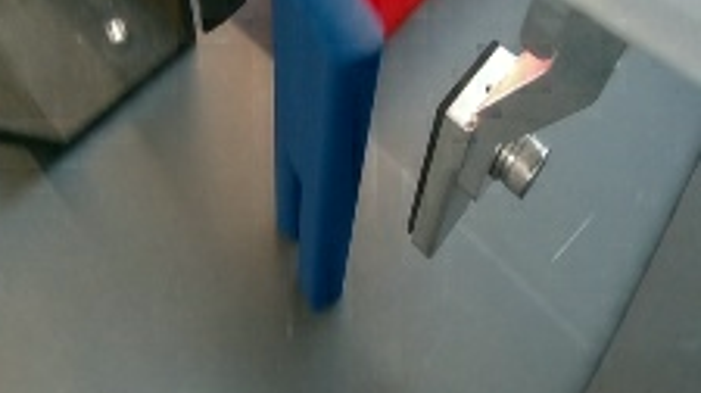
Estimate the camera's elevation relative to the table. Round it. It's 18 centimetres up.
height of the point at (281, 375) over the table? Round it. It's 0 centimetres up.
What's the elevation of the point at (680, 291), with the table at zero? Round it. It's 2 centimetres up.
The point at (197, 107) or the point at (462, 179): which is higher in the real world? It's the point at (462, 179).
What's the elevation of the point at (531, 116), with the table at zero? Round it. It's 10 centimetres up.
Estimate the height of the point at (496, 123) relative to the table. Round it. It's 10 centimetres up.
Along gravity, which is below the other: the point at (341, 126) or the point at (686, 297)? It's the point at (686, 297).
